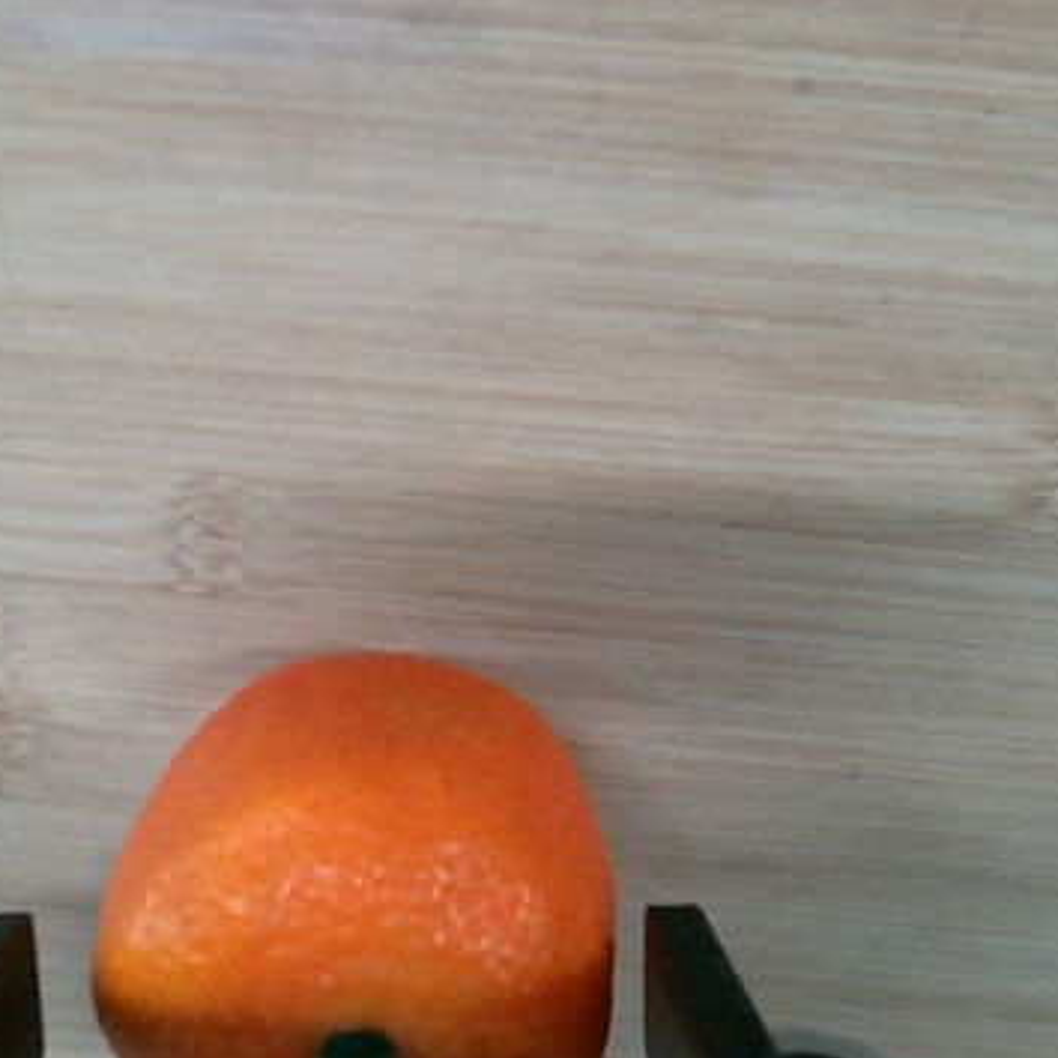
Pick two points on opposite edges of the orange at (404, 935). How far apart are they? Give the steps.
True span: about 6.2 cm
Edge pixels: (97, 935), (614, 935)
Span in the image = 614 - 97 = 517 px
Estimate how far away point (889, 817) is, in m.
0.176
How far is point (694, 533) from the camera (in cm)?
16.5
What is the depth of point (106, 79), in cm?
15.3
